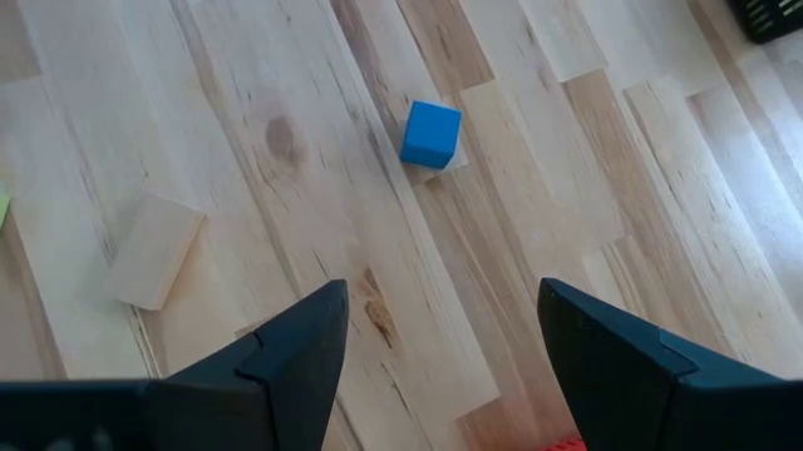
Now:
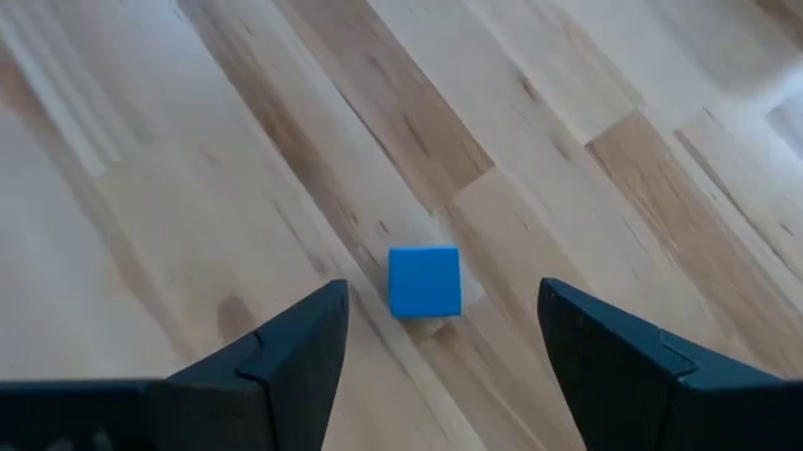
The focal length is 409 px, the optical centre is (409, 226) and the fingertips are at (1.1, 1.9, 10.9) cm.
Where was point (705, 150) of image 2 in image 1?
[640, 108]
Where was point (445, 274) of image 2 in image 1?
[447, 131]
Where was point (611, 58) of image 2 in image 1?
[592, 29]
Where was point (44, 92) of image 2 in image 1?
out of view
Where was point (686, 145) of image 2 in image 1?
[629, 101]
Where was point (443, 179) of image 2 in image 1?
[456, 78]
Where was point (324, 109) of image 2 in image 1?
[381, 7]
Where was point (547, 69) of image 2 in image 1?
[547, 24]
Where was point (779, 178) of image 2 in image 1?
[685, 141]
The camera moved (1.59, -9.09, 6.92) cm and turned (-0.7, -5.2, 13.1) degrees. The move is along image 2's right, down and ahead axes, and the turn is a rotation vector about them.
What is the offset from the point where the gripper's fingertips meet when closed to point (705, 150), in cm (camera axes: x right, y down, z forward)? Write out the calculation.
Match in image 1: (640, 108)
Lens distortion: small
Corrected for the turn = (640, 108) rotated by (0.7, 5.2, -13.1) degrees = (656, 39)
Disparity in y = 39 - 150 = -111 px
Pixels from centre = 39 - 226 = -187 px
Depth = (focal length × move down - pixels from centre × move ahead) / disparity = (409 × (-9.09) - (-187) × 6.92) / (-111) = (-3717.81 - (-1294.04)) / (-111) = -2423.77 / (-111) = 21.8 cm
Right of the camera ≈ 15.9 cm
Down from the camera ≈ -4.1 cm
Offset = (right, down, depth) - fingertips = (15.9, -4.1, 21.8) - (1.1, 1.9, 10.9) = (14.8, -6.0, 10.9) cm
Between the fingers? no
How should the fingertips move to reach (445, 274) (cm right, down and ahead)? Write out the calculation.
Match in image 1: (447, 131)
Lens distortion: small
Corrected for the turn = (447, 131) rotated by (0.7, 5.2, -13.1) degrees = (461, 114)
Disparity in y = 114 - 274 = -160 px
Pixels from centre = 114 - 226 = -112 px
Depth = (focal length × move down - pixels from centre × move ahead) / disparity = (409 × (-9.09) - (-112) × 6.92) / (-160) = (-3717.81 - (-775.04)) / (-160) = -2942.77 / (-160) = 18.4 cm
Right of the camera = (x - centre x) × depth / focal length = (445 - 409) × 18.4 / 409 = 1.6 cm
Down from the camera = (y - centre y) × depth / focal length = (274 - 226) × 18.4 / 409 = 2.2 cm
Offset = (right, down, depth) - fingertips = (1.6, 2.2, 18.4) - (1.1, 1.9, 10.9) = (0.5, 0.3, 7.5) cm
Between the fingers? no
